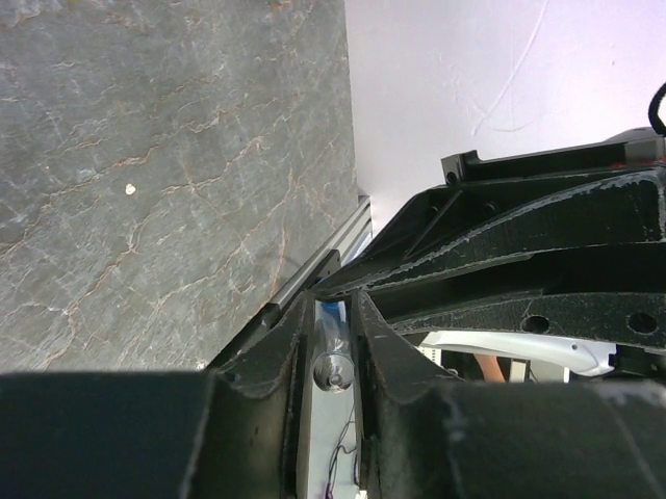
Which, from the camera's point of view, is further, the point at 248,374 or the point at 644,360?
the point at 644,360

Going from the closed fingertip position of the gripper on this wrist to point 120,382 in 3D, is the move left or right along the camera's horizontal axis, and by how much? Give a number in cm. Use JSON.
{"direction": "left", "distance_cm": 1.7}

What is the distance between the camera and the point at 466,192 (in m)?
0.177

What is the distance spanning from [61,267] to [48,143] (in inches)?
2.41

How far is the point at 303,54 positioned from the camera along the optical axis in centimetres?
46.2

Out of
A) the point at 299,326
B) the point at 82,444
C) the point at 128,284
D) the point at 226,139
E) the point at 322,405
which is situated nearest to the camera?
the point at 82,444

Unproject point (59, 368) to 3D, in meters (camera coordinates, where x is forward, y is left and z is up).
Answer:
(0.207, 0.143, -0.060)

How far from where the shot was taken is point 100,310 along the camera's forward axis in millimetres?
228

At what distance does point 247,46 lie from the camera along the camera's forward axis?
0.354 meters

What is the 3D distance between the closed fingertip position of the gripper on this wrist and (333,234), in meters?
0.442

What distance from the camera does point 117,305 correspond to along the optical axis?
238mm

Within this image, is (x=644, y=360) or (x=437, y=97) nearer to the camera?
(x=644, y=360)

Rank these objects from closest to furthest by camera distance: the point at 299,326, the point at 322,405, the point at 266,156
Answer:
the point at 299,326 → the point at 266,156 → the point at 322,405

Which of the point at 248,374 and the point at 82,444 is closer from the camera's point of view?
the point at 82,444

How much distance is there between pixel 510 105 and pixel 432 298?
22.03 inches

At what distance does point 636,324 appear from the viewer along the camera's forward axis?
0.444ft

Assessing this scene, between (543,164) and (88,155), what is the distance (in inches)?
8.86

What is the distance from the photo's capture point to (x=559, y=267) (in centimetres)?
15.3

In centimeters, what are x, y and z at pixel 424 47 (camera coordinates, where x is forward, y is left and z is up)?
(61.6, -12.9, 31.0)

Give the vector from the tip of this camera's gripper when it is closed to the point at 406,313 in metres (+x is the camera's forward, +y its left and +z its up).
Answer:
(0.009, -0.028, -0.006)

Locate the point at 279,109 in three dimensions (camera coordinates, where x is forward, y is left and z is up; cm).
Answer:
(41.6, 6.1, 14.5)

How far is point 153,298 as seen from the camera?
0.870 ft

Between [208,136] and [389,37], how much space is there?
1.419 ft

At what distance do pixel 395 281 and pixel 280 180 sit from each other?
0.298 meters

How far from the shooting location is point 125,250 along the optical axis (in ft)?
0.795

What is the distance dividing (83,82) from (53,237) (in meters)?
0.083

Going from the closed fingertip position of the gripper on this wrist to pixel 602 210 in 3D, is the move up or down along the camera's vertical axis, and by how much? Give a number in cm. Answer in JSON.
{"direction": "up", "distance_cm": 3.2}
